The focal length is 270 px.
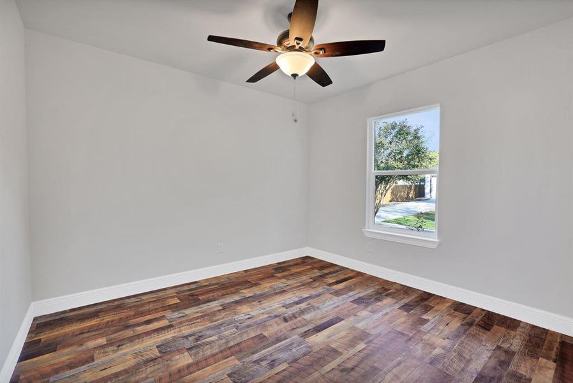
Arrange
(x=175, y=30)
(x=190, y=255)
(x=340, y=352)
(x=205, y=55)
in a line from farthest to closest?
(x=190, y=255) > (x=205, y=55) > (x=175, y=30) > (x=340, y=352)

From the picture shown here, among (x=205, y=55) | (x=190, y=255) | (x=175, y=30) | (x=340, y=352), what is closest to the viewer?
(x=340, y=352)

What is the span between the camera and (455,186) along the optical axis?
2.81 meters

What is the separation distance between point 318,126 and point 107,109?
2.81 meters

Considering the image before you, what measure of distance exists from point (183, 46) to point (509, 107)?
3.09 meters

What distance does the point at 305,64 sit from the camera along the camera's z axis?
83.4 inches

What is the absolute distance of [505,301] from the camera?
8.15 feet

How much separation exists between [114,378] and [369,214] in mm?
3082

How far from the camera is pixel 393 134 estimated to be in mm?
3443

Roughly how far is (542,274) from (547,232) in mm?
360

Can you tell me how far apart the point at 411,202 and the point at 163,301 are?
118 inches

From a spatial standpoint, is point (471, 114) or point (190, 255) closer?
point (471, 114)

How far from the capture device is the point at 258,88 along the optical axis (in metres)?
3.73

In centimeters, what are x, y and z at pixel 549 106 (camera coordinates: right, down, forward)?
(220, -71, 225)

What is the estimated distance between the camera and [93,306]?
260 cm

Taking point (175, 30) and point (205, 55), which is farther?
point (205, 55)

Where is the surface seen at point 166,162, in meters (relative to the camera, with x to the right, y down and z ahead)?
(-1.36, -0.33, 3.07)

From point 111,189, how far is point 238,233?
5.17 ft

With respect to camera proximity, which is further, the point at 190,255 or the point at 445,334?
the point at 190,255

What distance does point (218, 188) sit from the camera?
137 inches

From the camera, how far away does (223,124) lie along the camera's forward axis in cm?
351

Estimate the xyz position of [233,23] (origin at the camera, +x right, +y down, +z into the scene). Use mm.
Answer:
(-436, -1375, 2205)

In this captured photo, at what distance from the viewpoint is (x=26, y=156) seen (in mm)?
2303
